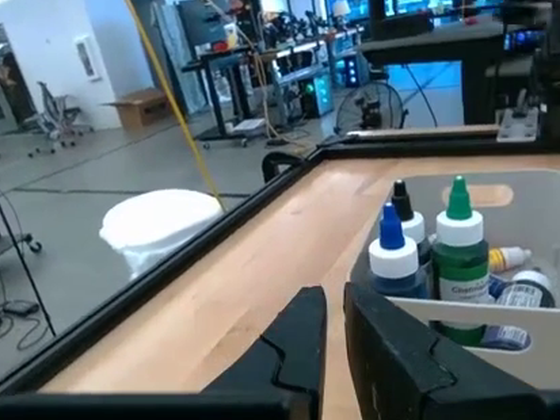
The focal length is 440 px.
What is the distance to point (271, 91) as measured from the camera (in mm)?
5036

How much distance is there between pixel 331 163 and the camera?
0.76 m

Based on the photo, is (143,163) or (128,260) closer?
(128,260)

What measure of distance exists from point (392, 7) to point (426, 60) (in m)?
0.18

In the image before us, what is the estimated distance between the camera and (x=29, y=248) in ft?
10.24

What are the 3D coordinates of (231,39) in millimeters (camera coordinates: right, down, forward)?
(-501, -1754, 4571)

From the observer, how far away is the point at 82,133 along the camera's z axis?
6.25m

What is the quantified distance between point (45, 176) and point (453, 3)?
16.469 ft

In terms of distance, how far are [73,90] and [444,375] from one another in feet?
21.55

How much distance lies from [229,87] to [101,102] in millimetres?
2126

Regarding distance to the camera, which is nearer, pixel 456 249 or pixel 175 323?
pixel 456 249

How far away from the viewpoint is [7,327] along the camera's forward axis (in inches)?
85.21

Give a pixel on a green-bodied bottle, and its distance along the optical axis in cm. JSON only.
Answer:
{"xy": [458, 252], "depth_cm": 26.0}

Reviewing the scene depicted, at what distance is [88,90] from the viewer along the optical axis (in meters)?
5.88

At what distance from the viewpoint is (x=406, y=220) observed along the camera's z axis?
0.28m

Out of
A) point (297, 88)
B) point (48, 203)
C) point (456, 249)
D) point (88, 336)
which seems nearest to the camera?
point (456, 249)

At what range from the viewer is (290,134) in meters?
4.72

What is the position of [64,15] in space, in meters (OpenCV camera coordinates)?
(-2.700, -2.438, 5.573)

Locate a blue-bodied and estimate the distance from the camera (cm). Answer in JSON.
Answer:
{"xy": [396, 258], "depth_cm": 24.2}
